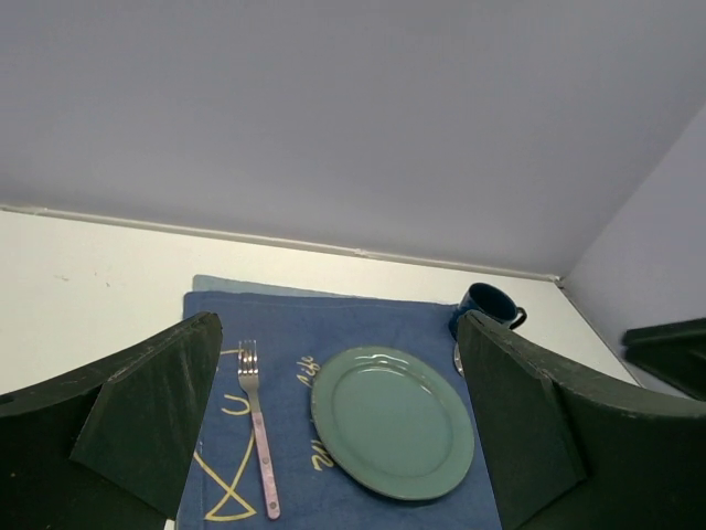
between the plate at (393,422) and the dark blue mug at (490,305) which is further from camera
dark blue mug

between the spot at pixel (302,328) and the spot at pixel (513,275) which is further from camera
spot at pixel (513,275)

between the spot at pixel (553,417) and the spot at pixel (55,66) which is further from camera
spot at pixel (55,66)

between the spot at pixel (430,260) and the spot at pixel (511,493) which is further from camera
spot at pixel (430,260)

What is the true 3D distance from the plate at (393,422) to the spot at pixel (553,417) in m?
0.494

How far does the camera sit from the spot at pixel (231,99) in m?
0.624

